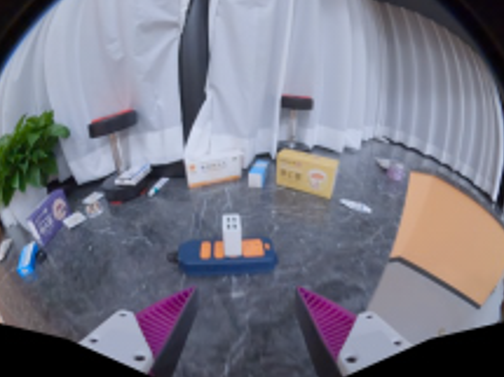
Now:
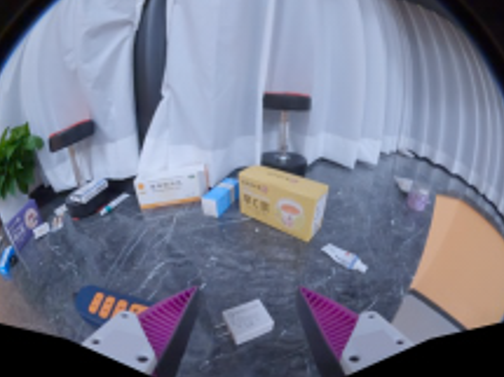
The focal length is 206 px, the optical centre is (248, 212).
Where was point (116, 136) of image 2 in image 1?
[163, 126]
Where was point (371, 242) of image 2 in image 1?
[368, 198]
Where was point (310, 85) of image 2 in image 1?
[311, 88]
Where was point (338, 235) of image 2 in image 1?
[347, 194]
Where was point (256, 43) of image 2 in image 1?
[277, 56]
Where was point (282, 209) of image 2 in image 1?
[311, 177]
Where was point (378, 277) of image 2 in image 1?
[379, 216]
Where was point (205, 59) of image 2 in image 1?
[245, 68]
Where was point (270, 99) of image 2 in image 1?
[286, 100]
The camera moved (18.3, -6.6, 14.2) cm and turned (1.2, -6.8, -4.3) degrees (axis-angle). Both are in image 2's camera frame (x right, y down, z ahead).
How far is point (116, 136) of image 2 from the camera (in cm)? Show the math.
Match in image 1: (163, 126)
Lens distortion: too large to triangulate
Depth by eye ≈ 44.3 cm
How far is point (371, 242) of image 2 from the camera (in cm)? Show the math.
Match in image 1: (368, 198)
Lens distortion: too large to triangulate
Depth by eye ≈ 37.7 cm
